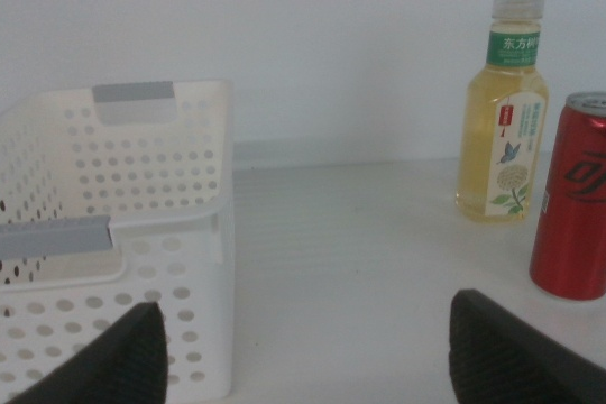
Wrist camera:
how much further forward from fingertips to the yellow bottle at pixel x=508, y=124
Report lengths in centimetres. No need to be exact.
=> Approx. 33 centimetres
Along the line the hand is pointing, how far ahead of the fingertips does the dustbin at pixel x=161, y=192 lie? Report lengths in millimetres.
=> Approx. 363 millimetres
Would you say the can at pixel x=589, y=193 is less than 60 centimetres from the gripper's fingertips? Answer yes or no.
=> Yes
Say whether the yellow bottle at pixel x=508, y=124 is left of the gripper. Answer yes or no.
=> No
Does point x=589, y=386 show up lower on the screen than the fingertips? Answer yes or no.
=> Yes
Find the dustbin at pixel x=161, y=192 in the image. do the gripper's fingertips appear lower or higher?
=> Lower
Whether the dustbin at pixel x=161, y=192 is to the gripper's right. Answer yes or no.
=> No
